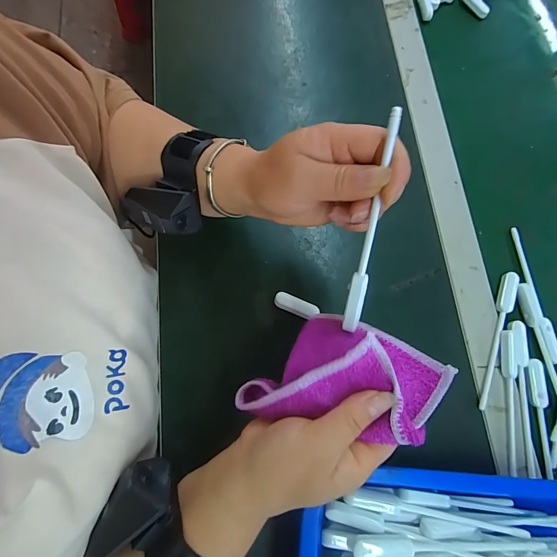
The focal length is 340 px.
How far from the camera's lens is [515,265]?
0.36 m

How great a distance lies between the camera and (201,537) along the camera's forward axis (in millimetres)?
207

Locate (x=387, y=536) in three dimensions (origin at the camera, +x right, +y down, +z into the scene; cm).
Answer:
(8.1, 19.1, 25.0)

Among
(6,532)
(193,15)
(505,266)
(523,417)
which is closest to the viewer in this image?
(6,532)

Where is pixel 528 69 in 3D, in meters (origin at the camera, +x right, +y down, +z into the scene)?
(0.316, -0.265, 0.427)

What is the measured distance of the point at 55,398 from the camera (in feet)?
0.68

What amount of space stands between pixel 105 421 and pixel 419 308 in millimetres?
292

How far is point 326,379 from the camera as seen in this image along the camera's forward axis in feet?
0.73

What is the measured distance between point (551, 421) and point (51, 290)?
422 millimetres

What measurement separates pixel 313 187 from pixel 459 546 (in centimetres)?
28.4

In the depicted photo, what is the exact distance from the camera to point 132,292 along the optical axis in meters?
0.25

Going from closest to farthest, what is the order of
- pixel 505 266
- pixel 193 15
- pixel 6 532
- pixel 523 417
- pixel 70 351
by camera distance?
1. pixel 6 532
2. pixel 70 351
3. pixel 523 417
4. pixel 505 266
5. pixel 193 15

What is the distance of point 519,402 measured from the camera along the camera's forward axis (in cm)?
31.9

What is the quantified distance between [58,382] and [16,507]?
0.07 m

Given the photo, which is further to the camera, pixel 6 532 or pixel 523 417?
pixel 523 417

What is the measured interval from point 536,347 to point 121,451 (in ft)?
1.24

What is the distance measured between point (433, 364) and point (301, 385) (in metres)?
0.09

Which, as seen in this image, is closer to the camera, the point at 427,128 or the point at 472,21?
the point at 427,128

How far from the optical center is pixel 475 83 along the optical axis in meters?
0.43

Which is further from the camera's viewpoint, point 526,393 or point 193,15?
point 193,15

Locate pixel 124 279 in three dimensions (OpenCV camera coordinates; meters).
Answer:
(-0.113, 0.001, 0.246)

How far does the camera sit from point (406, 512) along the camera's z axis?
259mm

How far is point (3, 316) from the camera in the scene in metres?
0.17
